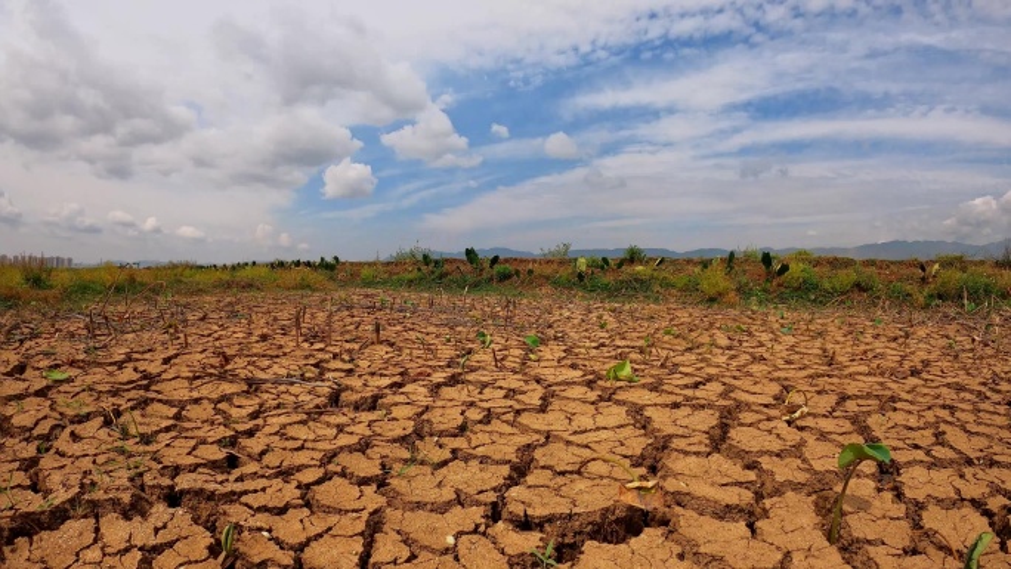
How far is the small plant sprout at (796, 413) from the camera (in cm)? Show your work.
Edge pixels: (807, 397), (787, 423)
True span ~ 15.4 cm
Span in the image = sqrt((807 - 787)**2 + (423 - 397)**2) = 33 px
Focal length ~ 600 px
Depth = focal length * true span / span in the image = 600 * 15.4 / 33 = 280.0 cm
